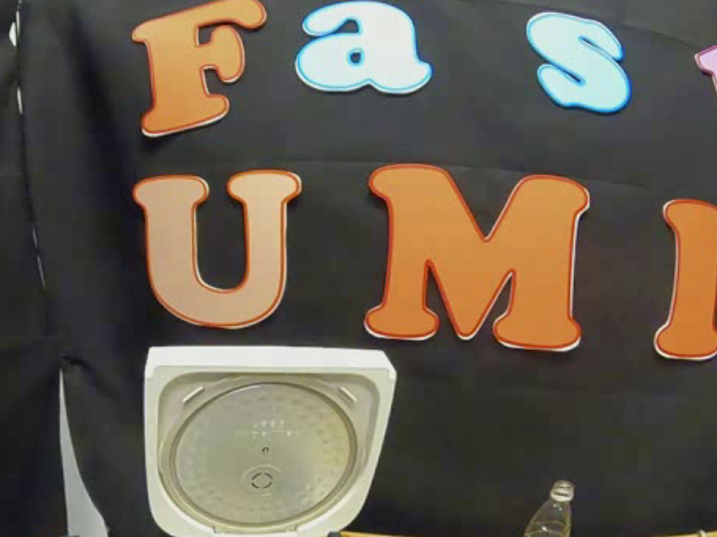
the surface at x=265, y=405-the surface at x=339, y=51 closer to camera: the surface at x=265, y=405
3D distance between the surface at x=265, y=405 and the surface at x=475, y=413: 478 mm
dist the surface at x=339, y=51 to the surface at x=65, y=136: 582 mm
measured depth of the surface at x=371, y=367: 447 mm
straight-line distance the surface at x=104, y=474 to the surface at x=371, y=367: 823 mm
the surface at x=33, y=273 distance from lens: 858 mm
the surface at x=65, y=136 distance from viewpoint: 883 mm
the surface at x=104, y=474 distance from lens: 903 mm
